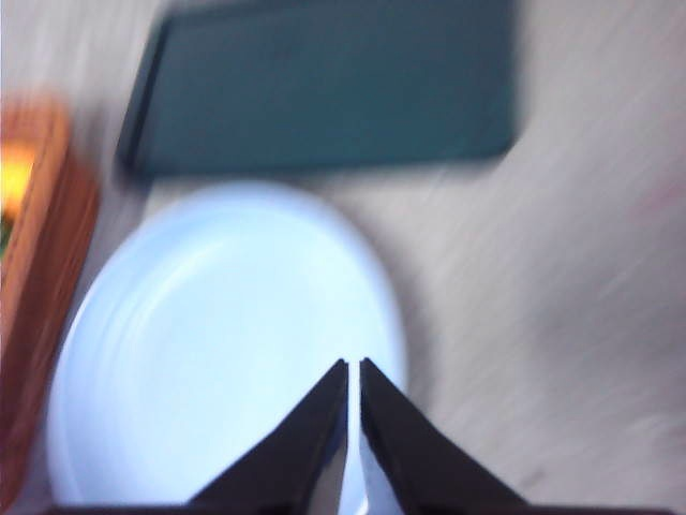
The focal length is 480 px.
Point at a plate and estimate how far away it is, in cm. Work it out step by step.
Pixel: (220, 311)
Edge pixels: (48, 422), (373, 253)
Size in pixels = √((373 - 48)² + (422 - 253)²) = 366 px
Actual size ≈ 19.9 cm
Distance from the camera = focal length · actual size / size in pixels = 480 · 19.9 / 366 = 26.1 cm
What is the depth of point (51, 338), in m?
0.303
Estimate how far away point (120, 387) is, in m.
0.280
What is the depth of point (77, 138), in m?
0.379
